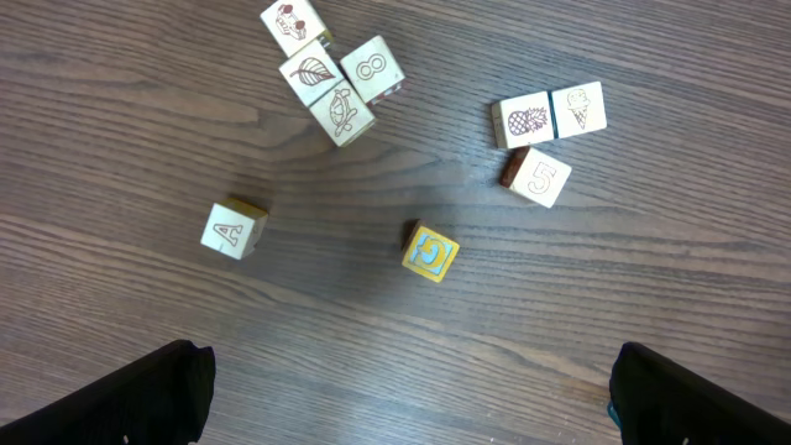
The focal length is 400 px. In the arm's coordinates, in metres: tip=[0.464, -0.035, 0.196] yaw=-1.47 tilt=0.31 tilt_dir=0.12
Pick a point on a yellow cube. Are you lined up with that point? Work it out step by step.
Yellow cube: at (433, 249)
Going straight down, the gripper lands at: (398, 229)
Offset right in the picture ≈ 0.023 m
Offset up in the picture ≈ -0.008 m
Picture right, in the arm's axes = (cos(yaw), sin(yaw)) = (cos(-1.47), sin(-1.47)) = (0.101, -0.995)
Picture up, in the arm's axes = (-sin(yaw), cos(yaw)) = (0.995, 0.101)
Move = offset right × picture right + offset up × picture up = 0.023 × (0.101, -0.995) + (-0.008) × (0.995, 0.101) = (-0.006, -0.024) m
New position = tip + move = (0.464, -0.035) + (-0.006, -0.024) = (0.458, -0.059) m
Length of the move = √((-0.006)² + (-0.024)²) = 0.025 m
Lined up (within 0.02 m)? 0.025 ≥ 0.02, so no
